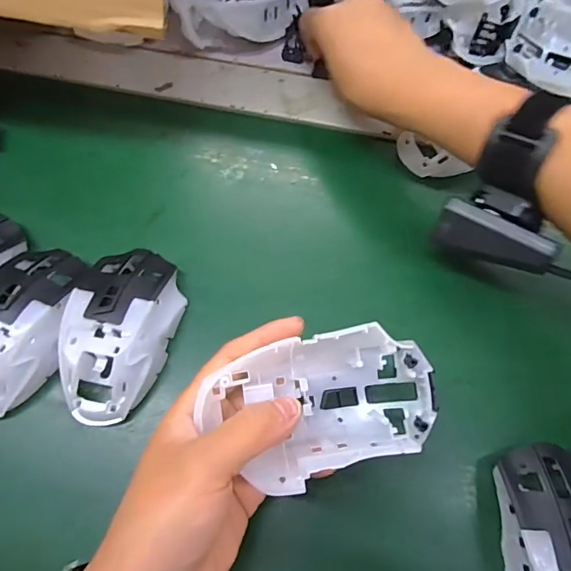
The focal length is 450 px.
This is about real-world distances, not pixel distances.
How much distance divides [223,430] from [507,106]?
9.00 inches

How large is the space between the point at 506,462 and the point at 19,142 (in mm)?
426

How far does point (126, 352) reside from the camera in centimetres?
27.1

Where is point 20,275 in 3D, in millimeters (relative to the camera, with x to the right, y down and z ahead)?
(-174, -6, 294)

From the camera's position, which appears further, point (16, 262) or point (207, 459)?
point (16, 262)

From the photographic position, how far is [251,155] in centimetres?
37.0

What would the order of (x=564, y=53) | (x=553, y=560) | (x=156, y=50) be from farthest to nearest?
1. (x=156, y=50)
2. (x=564, y=53)
3. (x=553, y=560)

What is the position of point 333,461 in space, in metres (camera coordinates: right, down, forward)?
(0.023, 0.083, 0.210)

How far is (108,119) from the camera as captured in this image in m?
0.380

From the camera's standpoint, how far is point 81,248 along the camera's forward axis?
0.322 meters

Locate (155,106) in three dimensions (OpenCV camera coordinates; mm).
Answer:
(-111, -154, 384)

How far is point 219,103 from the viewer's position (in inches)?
15.16

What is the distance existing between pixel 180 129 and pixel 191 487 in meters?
0.297

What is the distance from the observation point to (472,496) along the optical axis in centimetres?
26.3

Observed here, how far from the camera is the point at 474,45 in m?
0.379

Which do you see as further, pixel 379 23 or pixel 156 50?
pixel 156 50

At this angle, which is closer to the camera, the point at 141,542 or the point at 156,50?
the point at 141,542

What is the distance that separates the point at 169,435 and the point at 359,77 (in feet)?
0.836

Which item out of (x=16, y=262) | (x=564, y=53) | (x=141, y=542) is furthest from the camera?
(x=564, y=53)

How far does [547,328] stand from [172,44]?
0.388 meters

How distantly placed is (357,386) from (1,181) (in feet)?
1.039

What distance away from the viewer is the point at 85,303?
0.278 metres

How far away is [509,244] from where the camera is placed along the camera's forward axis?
0.267 m
